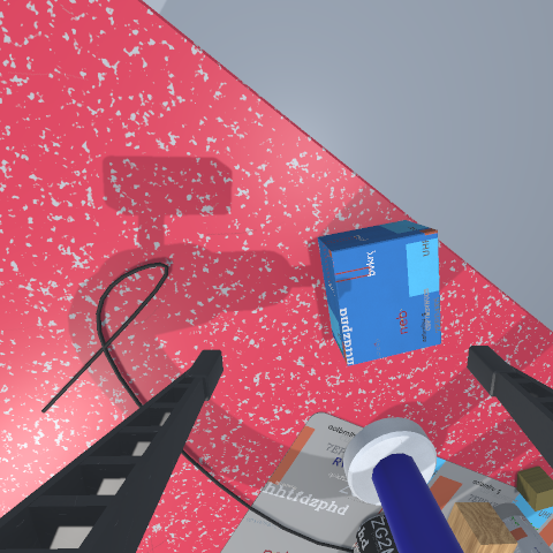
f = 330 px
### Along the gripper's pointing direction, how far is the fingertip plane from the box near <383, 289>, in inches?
4.2

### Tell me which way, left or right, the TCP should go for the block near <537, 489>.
right

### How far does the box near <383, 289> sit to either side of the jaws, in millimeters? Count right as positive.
+36

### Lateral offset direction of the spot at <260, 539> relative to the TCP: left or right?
left

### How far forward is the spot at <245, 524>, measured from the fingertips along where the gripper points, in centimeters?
14.7

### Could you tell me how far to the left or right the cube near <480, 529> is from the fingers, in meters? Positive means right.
+0.165

